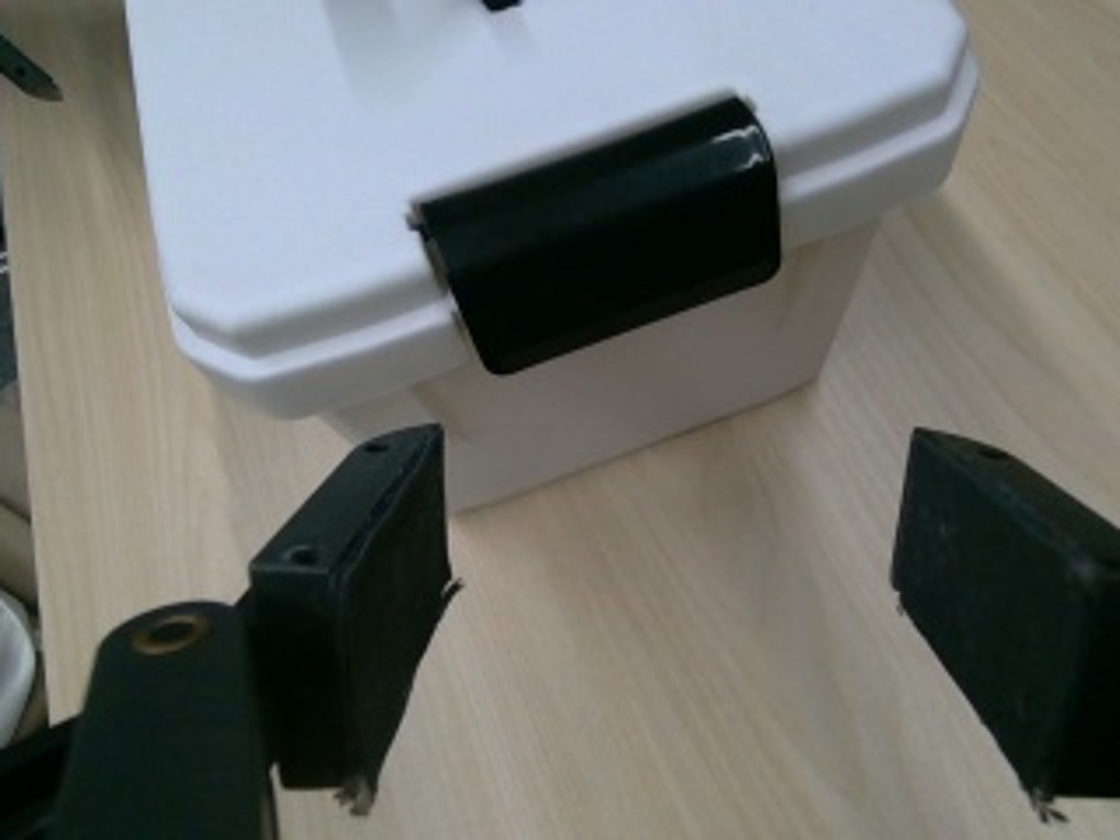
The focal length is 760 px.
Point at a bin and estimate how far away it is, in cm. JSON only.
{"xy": [519, 211], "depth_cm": 14.6}
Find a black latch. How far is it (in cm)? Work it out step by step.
Pixel: (579, 250)
Opposite edges: (452, 293), (773, 184)
Size in pixels = sqrt((773 - 452)^2 + (293 - 184)^2) = 339 px
Actual size: about 6.5 cm
Depth = focal length * actual size / size in pixels = 760 * 6.5 / 339 = 14.6 cm
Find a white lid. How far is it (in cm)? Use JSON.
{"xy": [334, 110], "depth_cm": 16.0}
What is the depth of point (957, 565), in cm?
8.7
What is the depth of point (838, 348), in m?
0.29
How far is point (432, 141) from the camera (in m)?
0.15
